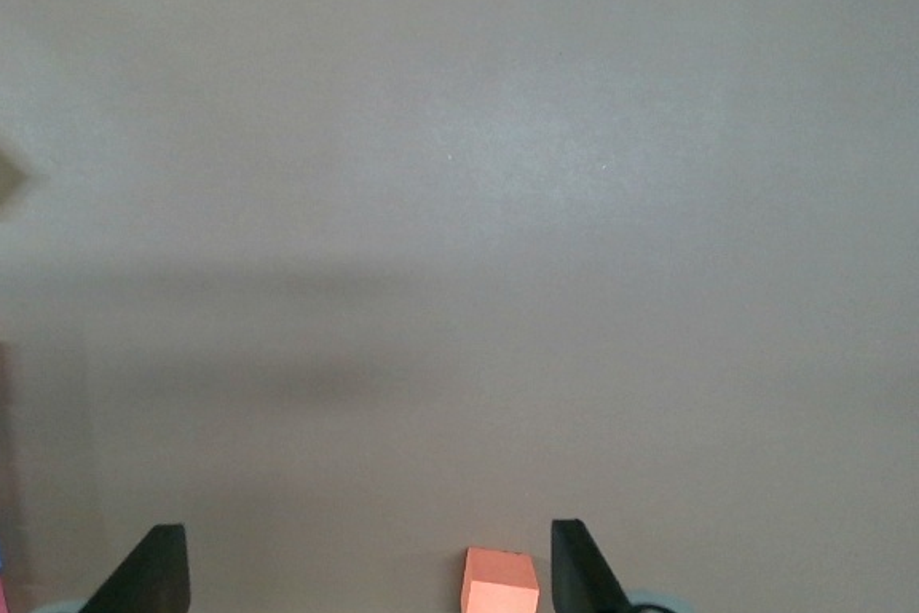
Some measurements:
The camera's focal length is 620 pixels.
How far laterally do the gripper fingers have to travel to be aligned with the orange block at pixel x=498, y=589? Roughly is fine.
Approximately 9 centimetres to the right.
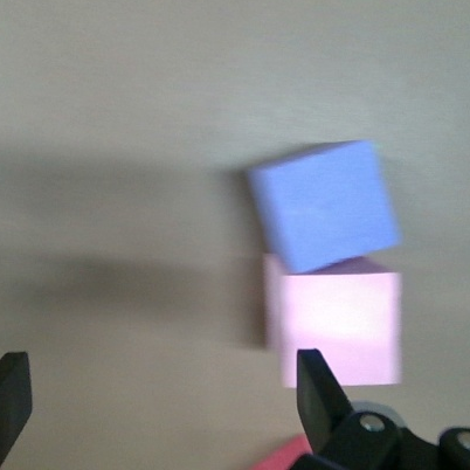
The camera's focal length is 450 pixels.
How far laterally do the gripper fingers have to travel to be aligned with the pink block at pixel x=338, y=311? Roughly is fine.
Approximately 9 centimetres to the right.
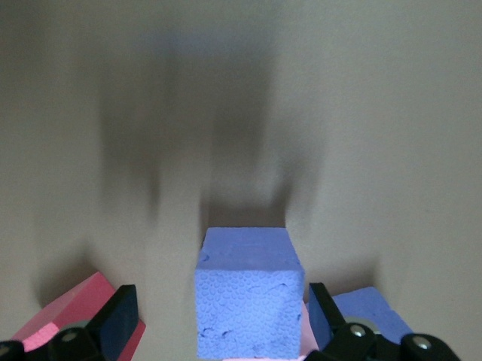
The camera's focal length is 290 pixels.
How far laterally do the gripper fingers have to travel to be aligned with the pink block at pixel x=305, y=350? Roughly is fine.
Approximately 6 centimetres to the right.
